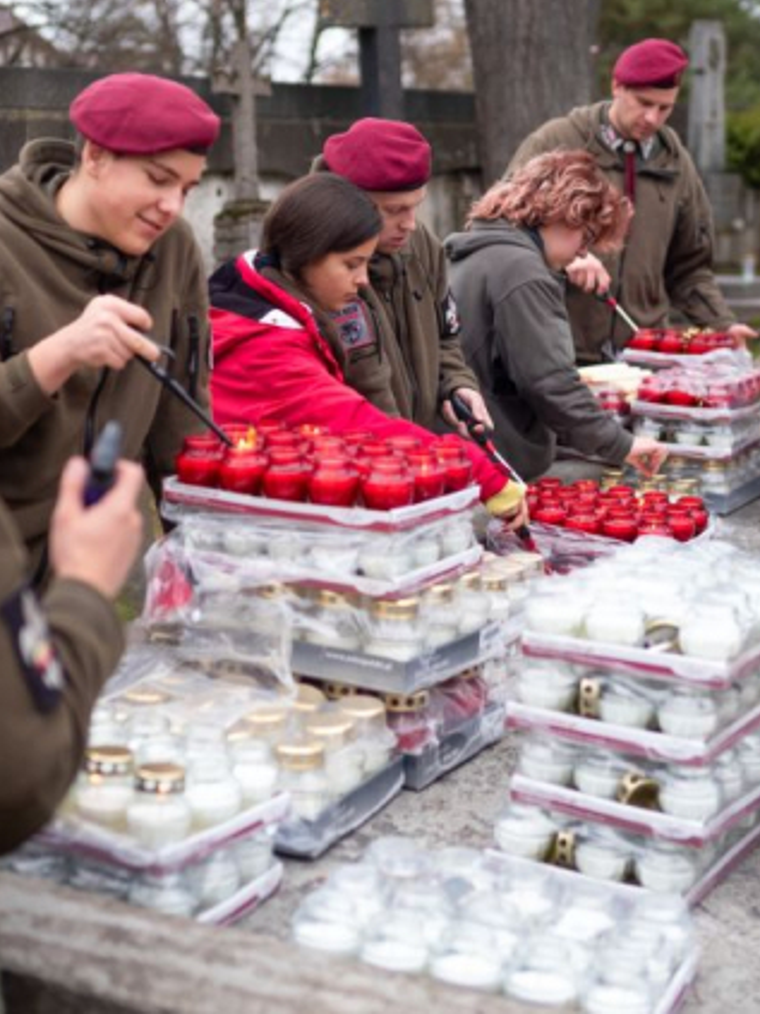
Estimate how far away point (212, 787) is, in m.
2.971
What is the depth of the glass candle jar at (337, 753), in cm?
335.5
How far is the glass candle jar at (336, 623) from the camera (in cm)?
353.1
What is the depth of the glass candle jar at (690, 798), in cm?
307.6
